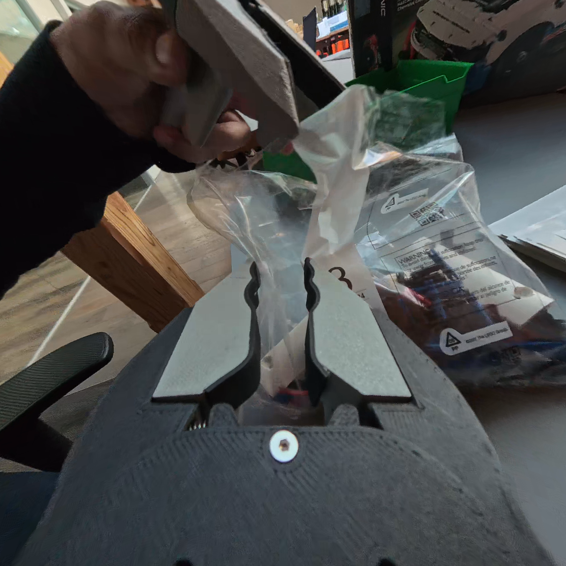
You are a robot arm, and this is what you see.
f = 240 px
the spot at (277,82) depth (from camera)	8cm
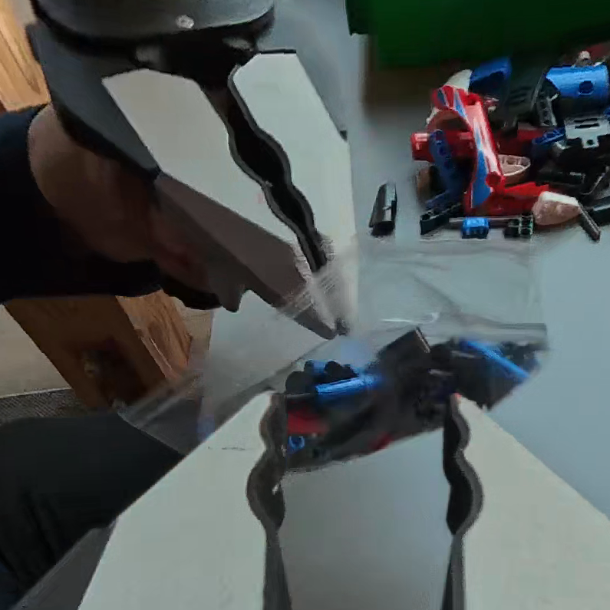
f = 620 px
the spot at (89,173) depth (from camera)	26cm
